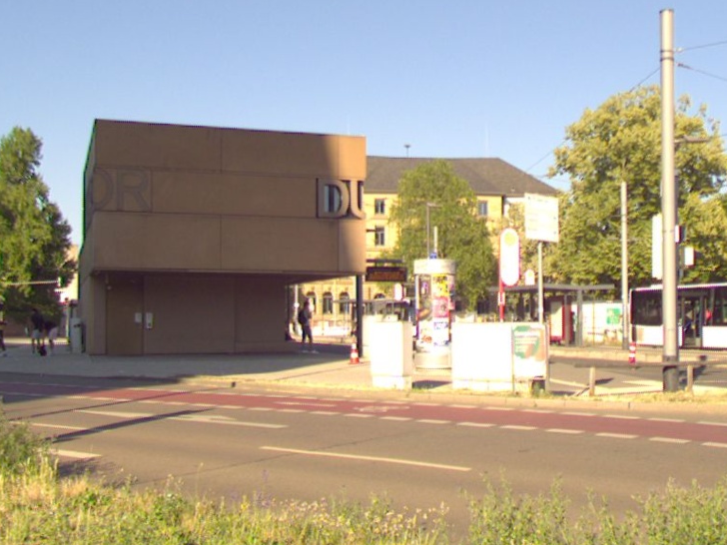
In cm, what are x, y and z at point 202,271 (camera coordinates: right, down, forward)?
(-529, -6, 3303)

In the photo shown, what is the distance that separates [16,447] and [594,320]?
56703 millimetres

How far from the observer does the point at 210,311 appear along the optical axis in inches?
1440

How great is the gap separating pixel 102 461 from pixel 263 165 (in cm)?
2341

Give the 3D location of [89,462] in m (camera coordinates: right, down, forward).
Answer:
(-2.99, 2.02, 10.98)

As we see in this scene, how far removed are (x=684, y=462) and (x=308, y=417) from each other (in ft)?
20.9

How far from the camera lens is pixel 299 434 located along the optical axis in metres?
12.8

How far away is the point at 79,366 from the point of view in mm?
32176

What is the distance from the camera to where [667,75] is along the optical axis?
61.7 feet

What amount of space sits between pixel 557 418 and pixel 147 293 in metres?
24.3

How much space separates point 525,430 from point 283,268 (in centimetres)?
2171

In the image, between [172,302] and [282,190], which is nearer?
[282,190]

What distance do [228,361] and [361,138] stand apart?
8843 millimetres

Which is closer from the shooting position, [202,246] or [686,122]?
[202,246]

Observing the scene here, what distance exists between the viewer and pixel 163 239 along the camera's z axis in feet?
107

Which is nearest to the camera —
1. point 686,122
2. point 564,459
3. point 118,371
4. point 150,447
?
point 564,459

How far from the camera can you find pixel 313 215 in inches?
1347

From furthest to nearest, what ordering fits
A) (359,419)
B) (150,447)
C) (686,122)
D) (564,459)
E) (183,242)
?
(686,122) → (183,242) → (359,419) → (150,447) → (564,459)

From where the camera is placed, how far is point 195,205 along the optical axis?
108 feet

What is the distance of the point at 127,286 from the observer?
35903 millimetres

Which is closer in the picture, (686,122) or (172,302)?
(172,302)

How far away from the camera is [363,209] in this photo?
1385 inches

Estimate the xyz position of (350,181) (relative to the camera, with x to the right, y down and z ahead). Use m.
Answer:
(-0.47, -3.07, 34.67)
